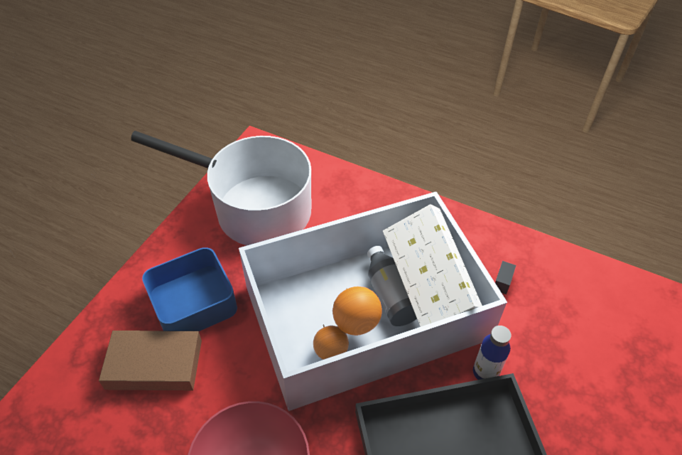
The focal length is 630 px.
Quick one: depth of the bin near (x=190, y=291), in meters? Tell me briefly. 1.17m from the camera.
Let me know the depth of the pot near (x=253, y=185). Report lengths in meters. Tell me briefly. Somewhere near 1.34m.
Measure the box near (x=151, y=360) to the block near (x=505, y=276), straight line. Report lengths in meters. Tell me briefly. Roughly 0.64m.
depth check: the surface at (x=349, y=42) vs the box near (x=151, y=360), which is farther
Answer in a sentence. My answer is the surface at (x=349, y=42).
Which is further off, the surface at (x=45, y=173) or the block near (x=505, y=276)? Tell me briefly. The surface at (x=45, y=173), by depth.
